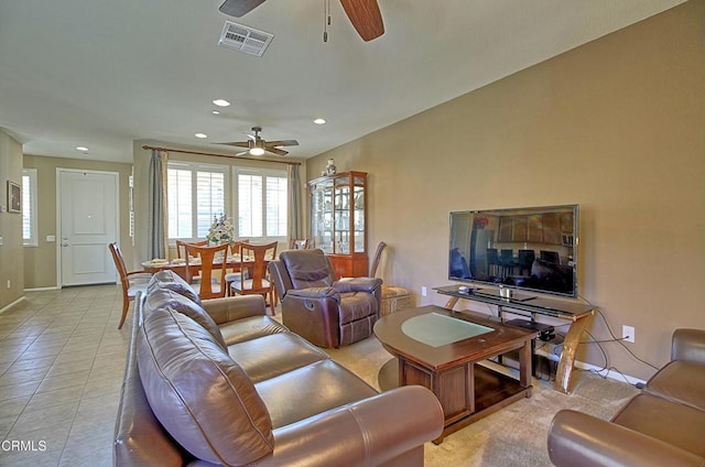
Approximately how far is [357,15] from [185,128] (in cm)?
392

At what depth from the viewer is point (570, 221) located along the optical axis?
2.58m

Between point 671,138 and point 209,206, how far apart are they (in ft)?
19.9

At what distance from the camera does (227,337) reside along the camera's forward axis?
2322 millimetres

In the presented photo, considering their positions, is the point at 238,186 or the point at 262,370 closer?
the point at 262,370

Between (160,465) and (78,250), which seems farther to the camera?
(78,250)

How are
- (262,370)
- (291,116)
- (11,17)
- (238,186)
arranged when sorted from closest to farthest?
1. (262,370)
2. (11,17)
3. (291,116)
4. (238,186)

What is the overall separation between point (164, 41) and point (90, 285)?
6.29 m

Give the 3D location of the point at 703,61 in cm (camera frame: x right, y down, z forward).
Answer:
(232, -114, 223)

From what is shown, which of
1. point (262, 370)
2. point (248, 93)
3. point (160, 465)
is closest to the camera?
point (160, 465)

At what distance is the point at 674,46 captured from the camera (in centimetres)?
234

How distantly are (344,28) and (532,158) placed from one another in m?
2.05

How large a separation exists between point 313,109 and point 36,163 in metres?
5.97

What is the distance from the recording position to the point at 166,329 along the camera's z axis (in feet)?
3.84

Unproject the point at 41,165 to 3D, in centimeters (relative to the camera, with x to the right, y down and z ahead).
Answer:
(-594, -129, 643)

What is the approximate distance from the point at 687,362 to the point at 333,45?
10.1 feet

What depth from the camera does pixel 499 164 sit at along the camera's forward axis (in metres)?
3.45

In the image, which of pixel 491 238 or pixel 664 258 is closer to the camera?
pixel 664 258

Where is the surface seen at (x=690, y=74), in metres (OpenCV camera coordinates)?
(2.29, -1.08, 2.29)

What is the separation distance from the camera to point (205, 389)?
88cm

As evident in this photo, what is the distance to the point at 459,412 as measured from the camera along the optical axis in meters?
2.02

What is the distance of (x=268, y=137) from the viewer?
5.35m

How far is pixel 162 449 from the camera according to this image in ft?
2.92
